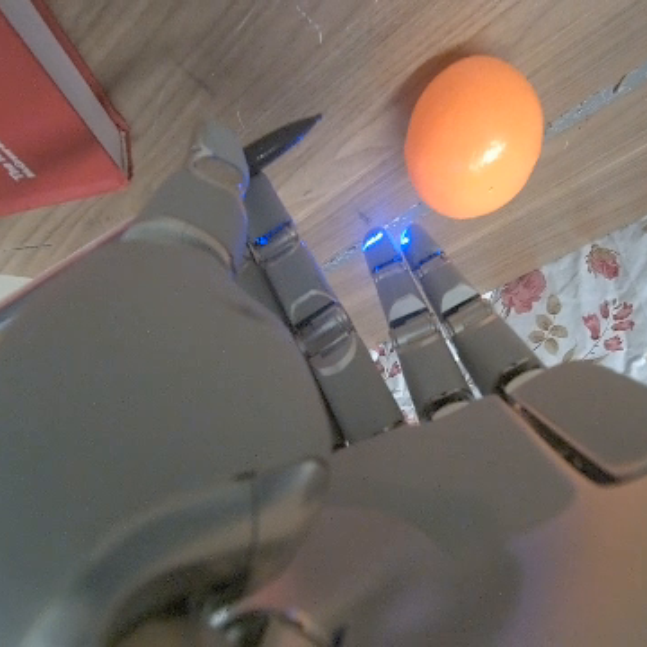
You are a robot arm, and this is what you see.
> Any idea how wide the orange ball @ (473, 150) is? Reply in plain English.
The physical width of the orange ball @ (473, 150) comes out to 2.7 in.
